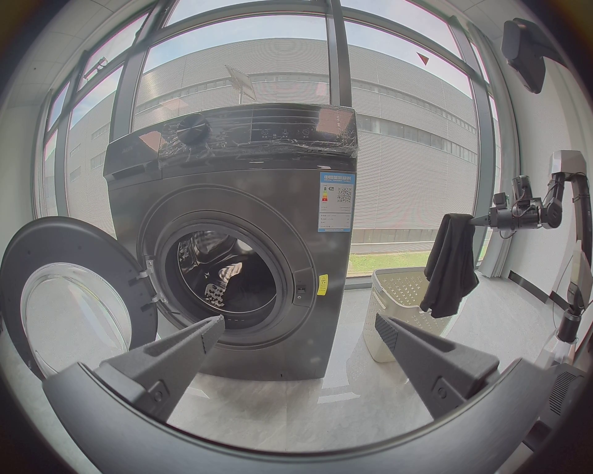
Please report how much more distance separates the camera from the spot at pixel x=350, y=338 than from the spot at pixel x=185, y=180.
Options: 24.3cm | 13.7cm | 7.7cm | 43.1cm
43.1cm
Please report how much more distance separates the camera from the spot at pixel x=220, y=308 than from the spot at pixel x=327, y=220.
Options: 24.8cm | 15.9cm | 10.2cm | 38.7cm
15.9cm
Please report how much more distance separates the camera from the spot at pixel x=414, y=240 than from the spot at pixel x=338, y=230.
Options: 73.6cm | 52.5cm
73.6cm
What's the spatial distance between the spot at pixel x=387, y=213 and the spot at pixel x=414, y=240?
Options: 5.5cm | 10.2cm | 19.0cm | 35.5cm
35.5cm
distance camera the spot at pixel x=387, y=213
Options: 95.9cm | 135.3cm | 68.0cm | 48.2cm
95.9cm
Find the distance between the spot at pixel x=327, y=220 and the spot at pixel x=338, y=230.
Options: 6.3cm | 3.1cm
3.1cm
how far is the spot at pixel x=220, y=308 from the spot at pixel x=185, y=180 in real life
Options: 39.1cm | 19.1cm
39.1cm
